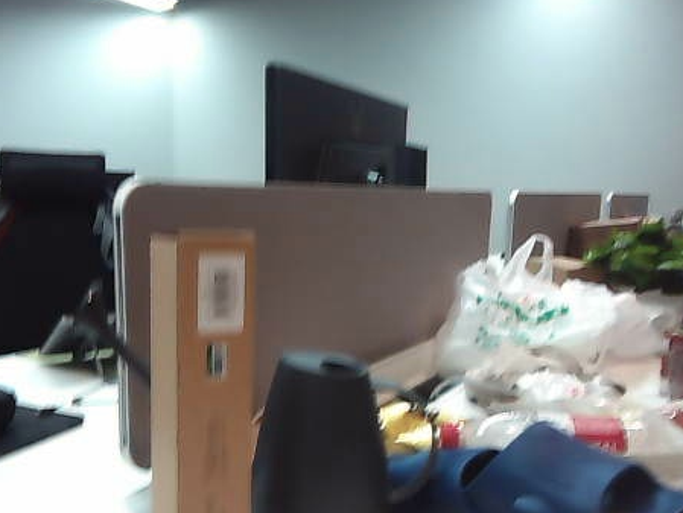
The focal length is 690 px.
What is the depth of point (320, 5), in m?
3.996
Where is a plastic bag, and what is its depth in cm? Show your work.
Location: (507, 305)
Endpoints: (453, 307), (612, 297)
Apparent span = sqrt((612 - 453)^2 + (307 - 297)^2) = 159 px
True span: about 27.6 cm
Depth = focal length * true span / apparent span = 690 * 27.6 / 159 = 119.8 cm
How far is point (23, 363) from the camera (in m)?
1.364
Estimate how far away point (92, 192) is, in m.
2.045
